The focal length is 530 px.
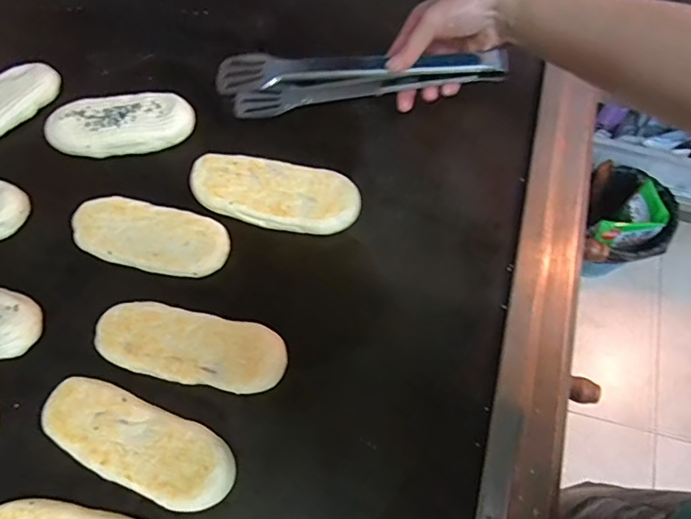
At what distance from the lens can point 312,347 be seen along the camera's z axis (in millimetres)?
454

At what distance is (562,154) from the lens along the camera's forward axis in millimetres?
541

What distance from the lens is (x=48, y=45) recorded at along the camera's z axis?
62.8cm

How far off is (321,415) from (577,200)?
32.2cm

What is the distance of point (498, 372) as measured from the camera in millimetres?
457

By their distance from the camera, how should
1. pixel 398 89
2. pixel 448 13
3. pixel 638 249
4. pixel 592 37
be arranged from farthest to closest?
pixel 638 249 → pixel 398 89 → pixel 448 13 → pixel 592 37

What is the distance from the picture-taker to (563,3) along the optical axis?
0.43 m

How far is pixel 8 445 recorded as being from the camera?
0.44 meters

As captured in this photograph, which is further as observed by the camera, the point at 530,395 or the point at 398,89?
the point at 398,89

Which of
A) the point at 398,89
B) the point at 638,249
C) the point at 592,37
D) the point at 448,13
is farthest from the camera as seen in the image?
the point at 638,249

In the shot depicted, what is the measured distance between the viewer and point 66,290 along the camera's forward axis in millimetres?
491

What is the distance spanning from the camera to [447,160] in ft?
1.81

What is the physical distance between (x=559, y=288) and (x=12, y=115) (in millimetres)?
583

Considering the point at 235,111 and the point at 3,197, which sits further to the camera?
the point at 235,111

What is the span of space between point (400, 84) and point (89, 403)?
0.41 m

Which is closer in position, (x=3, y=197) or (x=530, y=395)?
(x=530, y=395)

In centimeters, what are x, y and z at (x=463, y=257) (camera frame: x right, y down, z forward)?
(11.1, -0.2, 49.8)

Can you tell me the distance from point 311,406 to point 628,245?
1.11 m

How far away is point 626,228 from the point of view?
4.200 ft

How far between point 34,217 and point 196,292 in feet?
0.61

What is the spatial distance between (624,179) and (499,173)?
3.101 feet

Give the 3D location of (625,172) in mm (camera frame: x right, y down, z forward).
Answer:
(712, -221, 1355)

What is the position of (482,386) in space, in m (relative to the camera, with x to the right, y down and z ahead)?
(0.116, 0.107, 0.450)
